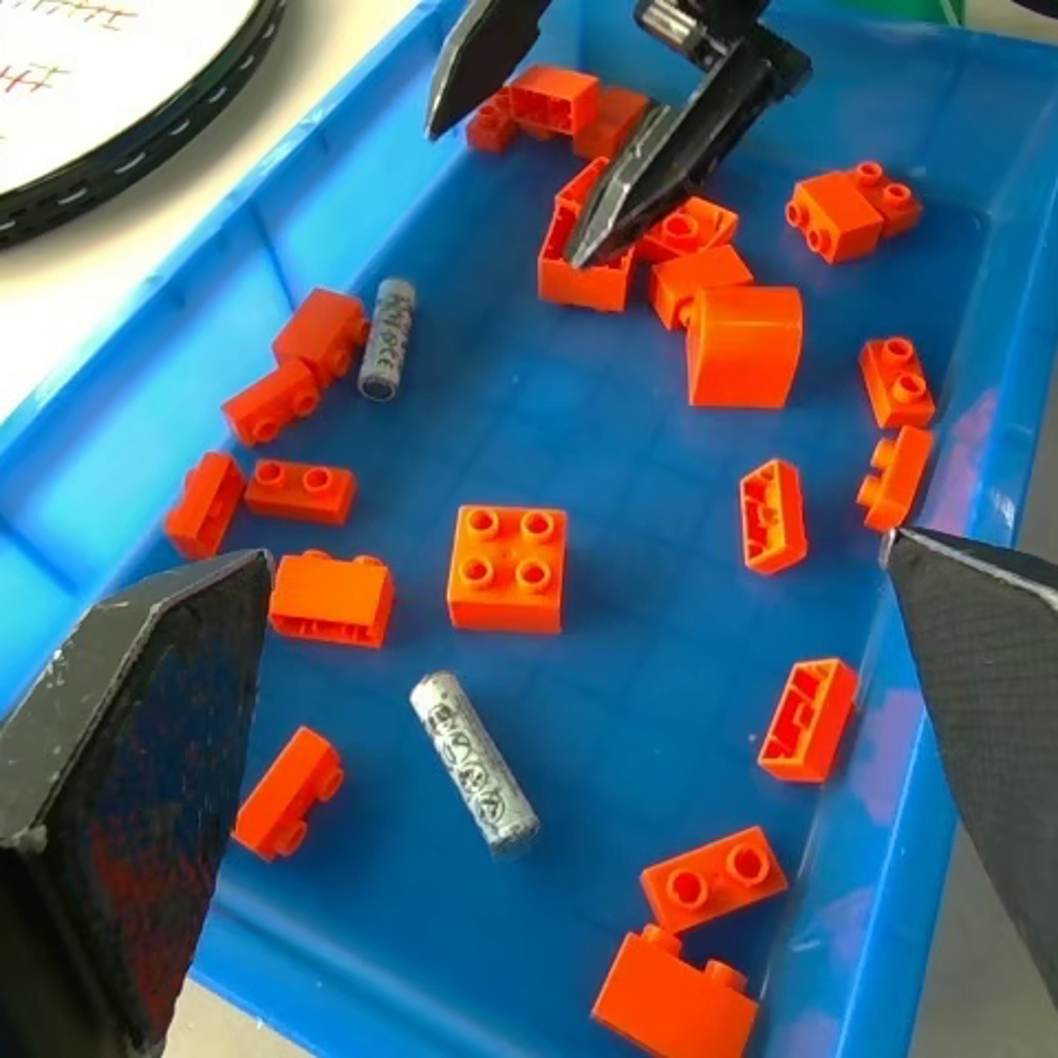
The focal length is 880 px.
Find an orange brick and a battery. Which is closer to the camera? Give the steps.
Orange brick: pixel (510, 549), depth ≈ 23.3 cm
Battery: pixel (481, 772), depth ≈ 20.6 cm
Comparison: 20.6 < 23.3
Closer: battery
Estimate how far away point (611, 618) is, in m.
0.24
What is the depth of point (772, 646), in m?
0.23
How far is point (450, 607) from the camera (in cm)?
23.1
